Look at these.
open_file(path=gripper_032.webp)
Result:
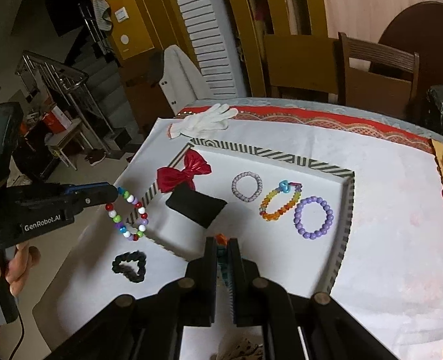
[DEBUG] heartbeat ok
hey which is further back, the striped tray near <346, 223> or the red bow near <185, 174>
red bow

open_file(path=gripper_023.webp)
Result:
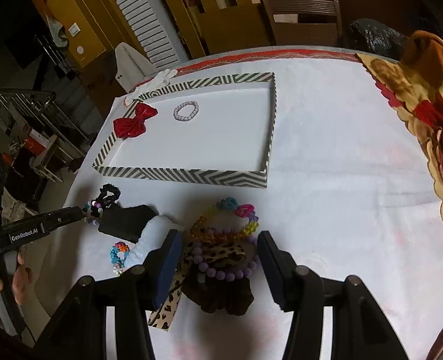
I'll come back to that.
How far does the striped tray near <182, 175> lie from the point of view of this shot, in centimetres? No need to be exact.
24

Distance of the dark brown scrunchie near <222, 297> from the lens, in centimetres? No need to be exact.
15

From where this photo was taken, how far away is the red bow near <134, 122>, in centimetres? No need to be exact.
36

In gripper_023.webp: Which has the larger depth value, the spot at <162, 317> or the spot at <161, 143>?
spot at <161, 143>

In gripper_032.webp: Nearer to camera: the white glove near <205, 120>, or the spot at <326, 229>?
spot at <326, 229>

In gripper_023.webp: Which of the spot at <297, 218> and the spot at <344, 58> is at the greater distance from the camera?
spot at <344, 58>

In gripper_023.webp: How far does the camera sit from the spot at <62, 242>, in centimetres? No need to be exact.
28

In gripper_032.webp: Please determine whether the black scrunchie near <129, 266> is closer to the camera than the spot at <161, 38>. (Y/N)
Y

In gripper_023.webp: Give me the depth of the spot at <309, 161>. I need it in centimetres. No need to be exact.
22

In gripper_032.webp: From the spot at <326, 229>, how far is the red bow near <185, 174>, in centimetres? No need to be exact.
26

